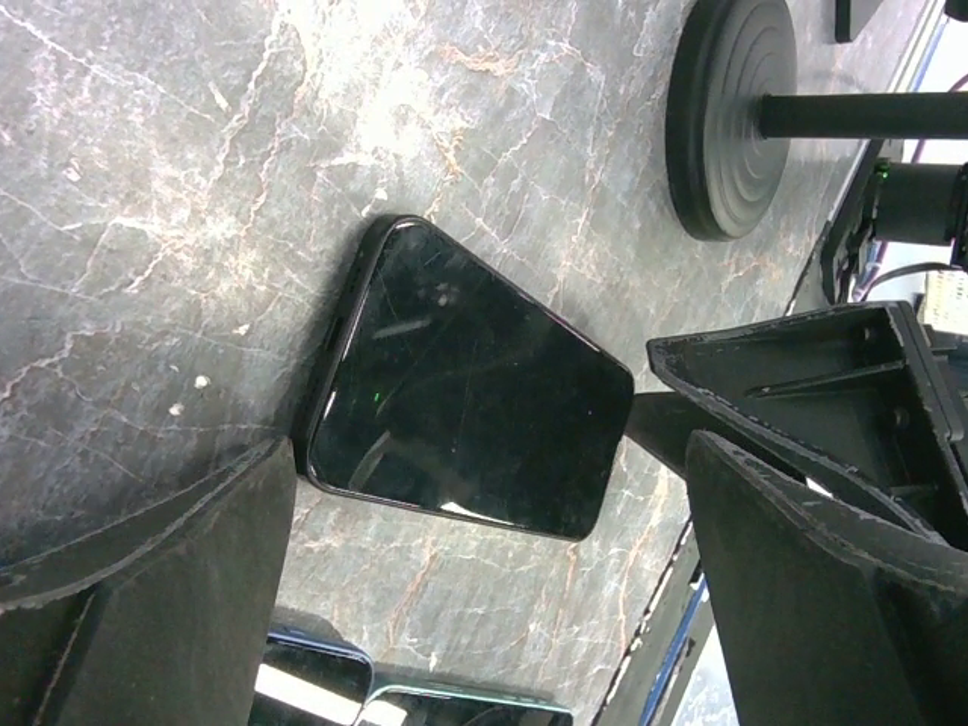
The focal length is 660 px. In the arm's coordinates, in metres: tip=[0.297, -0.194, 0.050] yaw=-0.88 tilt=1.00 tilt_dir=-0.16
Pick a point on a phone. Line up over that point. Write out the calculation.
Phone: pixel (468, 407)
Going straight down, the gripper lands at: (401, 411)
Error right in the picture ≈ 0.025 m
Error up in the picture ≈ -0.006 m
Picture right, in the arm's axes = (cos(yaw), sin(yaw)) = (cos(-0.88), sin(-0.88)) = (0.637, -0.771)
Picture up, in the arm's axes = (-sin(yaw), cos(yaw)) = (0.771, 0.637)
Move = error right × picture right + error up × picture up = 0.025 × (0.637, -0.771) + (-0.006) × (0.771, 0.637) = (0.011, -0.023) m
Target = tip + move = (0.297, -0.194) + (0.011, -0.023) = (0.308, -0.217) m
Length of the move = √(0.011² + (-0.023)²) = 0.025 m
Already lined up (within 0.02 m)? 0.025 ≥ 0.02, so no
